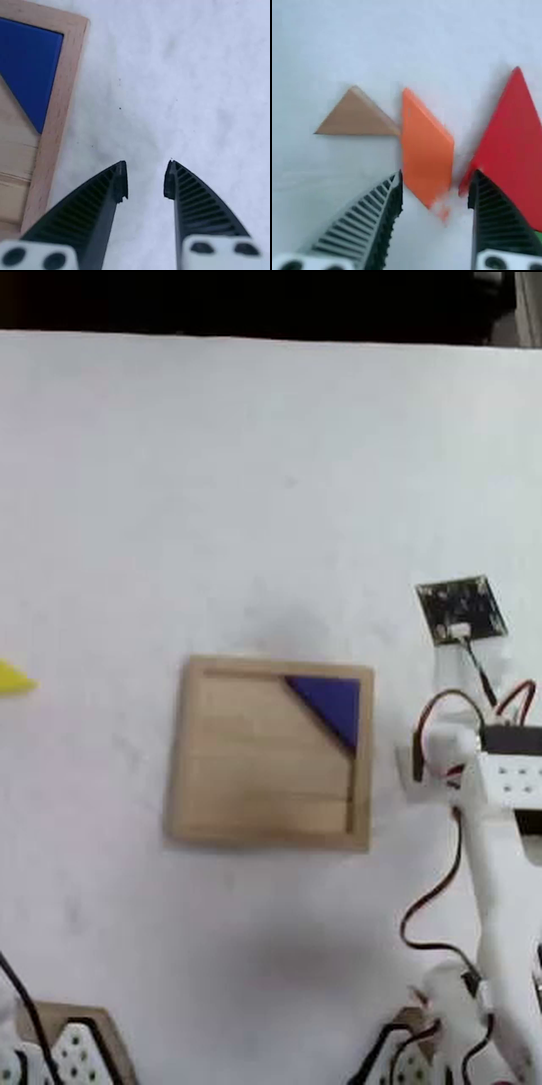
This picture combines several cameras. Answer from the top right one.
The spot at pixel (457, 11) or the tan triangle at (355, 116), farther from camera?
That would be the tan triangle at (355, 116).
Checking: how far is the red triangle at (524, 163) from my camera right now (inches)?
Its depth is about 5.0 inches.
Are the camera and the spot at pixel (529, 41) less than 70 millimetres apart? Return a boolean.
False
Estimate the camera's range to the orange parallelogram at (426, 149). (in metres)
Roughly 0.134 metres.
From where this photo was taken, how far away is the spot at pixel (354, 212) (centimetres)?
I'd estimate 9.8 centimetres.
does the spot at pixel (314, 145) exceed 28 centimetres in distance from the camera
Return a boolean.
False
